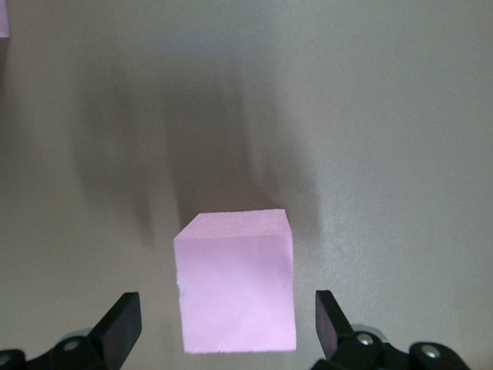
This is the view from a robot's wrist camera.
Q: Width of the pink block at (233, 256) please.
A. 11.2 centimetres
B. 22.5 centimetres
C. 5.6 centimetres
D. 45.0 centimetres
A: C
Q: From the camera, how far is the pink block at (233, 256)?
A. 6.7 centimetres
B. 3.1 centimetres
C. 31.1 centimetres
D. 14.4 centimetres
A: D
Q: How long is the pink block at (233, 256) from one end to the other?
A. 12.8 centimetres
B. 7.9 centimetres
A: B
